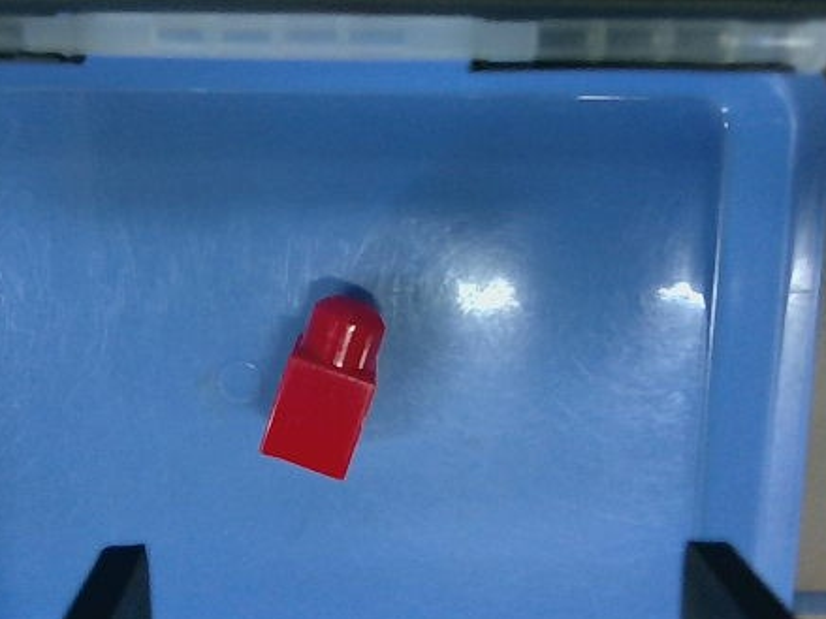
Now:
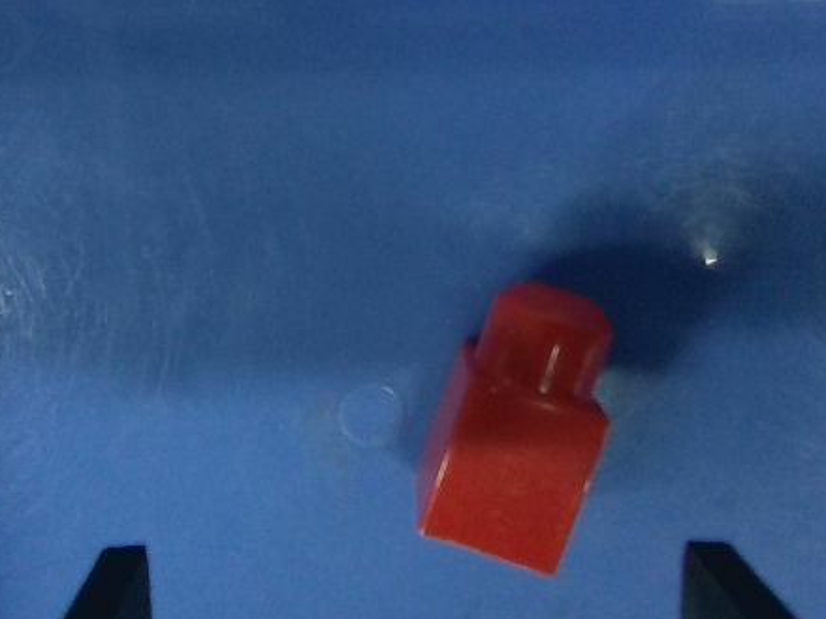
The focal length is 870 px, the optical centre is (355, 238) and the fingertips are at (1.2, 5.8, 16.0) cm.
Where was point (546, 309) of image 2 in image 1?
[345, 311]
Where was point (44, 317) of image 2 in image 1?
[22, 313]
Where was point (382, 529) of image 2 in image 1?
[245, 458]
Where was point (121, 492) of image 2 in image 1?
[71, 433]
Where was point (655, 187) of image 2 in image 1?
[422, 236]
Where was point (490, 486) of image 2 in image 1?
[303, 422]
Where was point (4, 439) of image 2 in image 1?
out of view
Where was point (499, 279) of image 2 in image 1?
[321, 293]
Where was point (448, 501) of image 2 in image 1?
[277, 431]
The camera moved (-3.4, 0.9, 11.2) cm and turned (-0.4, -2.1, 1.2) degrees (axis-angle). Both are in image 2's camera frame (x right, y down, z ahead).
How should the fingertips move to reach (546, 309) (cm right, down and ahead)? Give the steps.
Match in image 1: (345, 311)
Lens distortion: small
Without the rotation = (345, 311) rotated by (0.4, 2.1, -1.2) degrees = (378, 305)
Parallax in x = 378 − 546 = -168 px
Pixels from centre = 378 − 355 = 23 px
Depth = (focal length × move right − pixels from centre × move ahead) ÷ parallax = (870 × (-3.4) − 23 × 11.2) ÷ (-168) = (-2958 − 257.6) ÷ (-168) = -3215.6 ÷ (-168) = 19.1 cm
Right of the camera = (x − centre x) × depth ÷ focal length = (546 − 355) × 19.1 ÷ 870 = 4.2 cm
Down from the camera = (y − centre y) × depth ÷ focal length = (309 − 238) × 19.1 ÷ 870 = 1.6 cm
From the fingertips = (right, down, depth) − fingertips = (4.2, 1.6, 19.1) − (1.2, 5.8, 16.0) = (3.0, -4.2, 3.1) cm
Between the fingers? no
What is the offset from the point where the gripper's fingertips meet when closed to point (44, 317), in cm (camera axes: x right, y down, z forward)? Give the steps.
Match in image 1: (22, 313)
Lens distortion: small
Without the rotation = (22, 313) rotated by (0.4, 2.1, -1.2) degrees = (60, 312)
Parallax in x = 60 − 44 = 16 px
Pixels from centre = 60 − 355 = -295 px
Depth = (focal length × move right − pixels from centre × move ahead) ÷ parallax = (870 × (-3.4) − (-295) × 11.2) ÷ 16 = (-2958 − (-3304)) ÷ 16 = 346 ÷ 16 = 21.6 cm
Right of the camera = (x − centre x) × depth ÷ focal length = (44 − 355) × 21.6 ÷ 870 = -7.7 cm
Down from the camera = (y − centre y) × depth ÷ focal length = (317 − 238) × 21.6 ÷ 870 = 2.0 cm
From the fingertips = (right, down, depth) − fingertips = (-7.7, 2.0, 21.6) − (1.2, 5.8, 16.0) = (-8.9, -3.8, 5.6) cm
Between the fingers? no
